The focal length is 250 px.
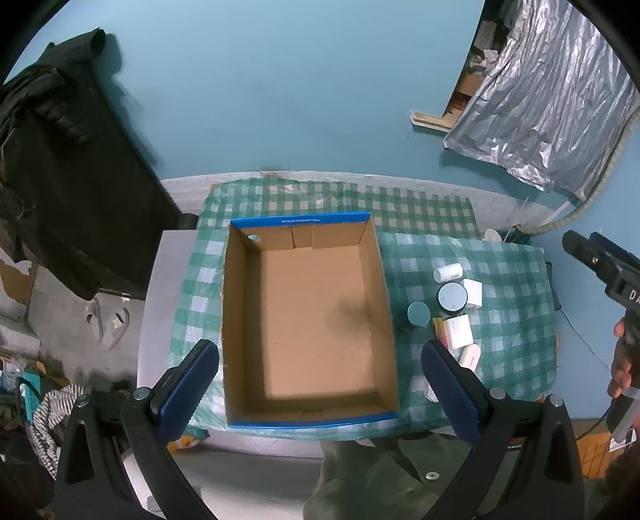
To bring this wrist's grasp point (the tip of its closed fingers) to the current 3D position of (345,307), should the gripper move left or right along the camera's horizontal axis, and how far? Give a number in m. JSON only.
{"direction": "right", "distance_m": 0.043}

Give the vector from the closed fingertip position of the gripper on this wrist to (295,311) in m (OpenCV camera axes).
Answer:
(-0.044, 0.040, 0.286)

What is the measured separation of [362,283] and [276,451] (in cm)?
102.5

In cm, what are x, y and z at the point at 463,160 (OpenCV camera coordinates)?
(56.0, -42.3, 77.4)

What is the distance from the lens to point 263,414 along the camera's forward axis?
0.336m

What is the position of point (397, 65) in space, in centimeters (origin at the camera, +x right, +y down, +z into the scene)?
(20.6, -55.3, 46.8)

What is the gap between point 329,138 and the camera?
29.65 inches

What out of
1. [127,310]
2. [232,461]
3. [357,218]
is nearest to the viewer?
[357,218]

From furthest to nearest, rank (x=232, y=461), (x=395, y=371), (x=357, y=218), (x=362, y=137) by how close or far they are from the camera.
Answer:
1. (x=232, y=461)
2. (x=362, y=137)
3. (x=357, y=218)
4. (x=395, y=371)

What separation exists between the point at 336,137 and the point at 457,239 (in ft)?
1.723

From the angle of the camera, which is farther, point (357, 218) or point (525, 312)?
point (525, 312)

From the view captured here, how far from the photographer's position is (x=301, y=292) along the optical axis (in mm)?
430

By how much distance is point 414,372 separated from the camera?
38.4 centimetres

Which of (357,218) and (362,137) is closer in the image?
(357,218)

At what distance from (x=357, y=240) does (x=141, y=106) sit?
0.851m

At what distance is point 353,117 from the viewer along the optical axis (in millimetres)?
663

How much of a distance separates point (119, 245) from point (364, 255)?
856 mm

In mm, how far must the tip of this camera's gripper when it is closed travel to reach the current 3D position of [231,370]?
239

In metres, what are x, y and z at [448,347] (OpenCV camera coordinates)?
(0.237, 0.148, 0.395)

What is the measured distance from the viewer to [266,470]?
85.4 centimetres

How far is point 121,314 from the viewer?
3.659ft

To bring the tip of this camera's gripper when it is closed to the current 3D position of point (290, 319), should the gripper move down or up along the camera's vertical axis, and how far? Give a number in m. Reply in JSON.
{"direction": "down", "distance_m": 0.054}

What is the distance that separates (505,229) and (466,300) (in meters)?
1.192

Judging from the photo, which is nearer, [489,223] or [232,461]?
[232,461]

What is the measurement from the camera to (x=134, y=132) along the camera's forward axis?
61.2 cm

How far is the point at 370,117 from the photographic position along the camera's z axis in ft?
2.162

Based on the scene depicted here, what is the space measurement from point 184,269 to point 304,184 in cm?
63.2
